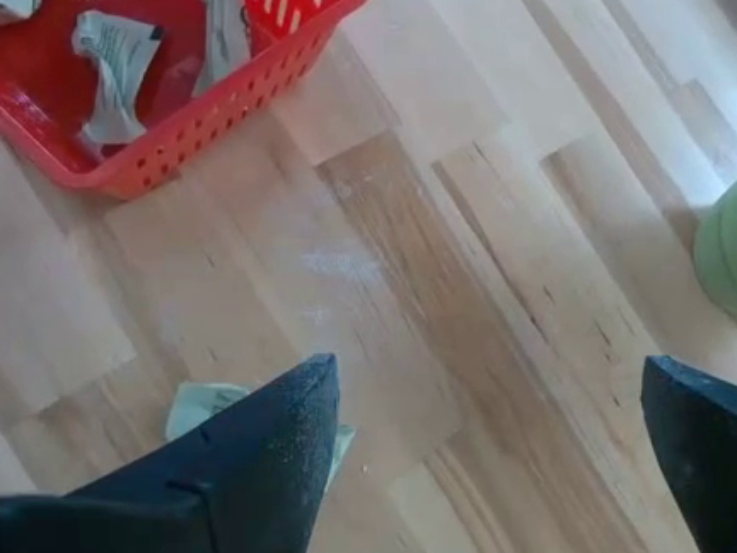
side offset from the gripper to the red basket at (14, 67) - left: 16 cm
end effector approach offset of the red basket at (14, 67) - 11 cm
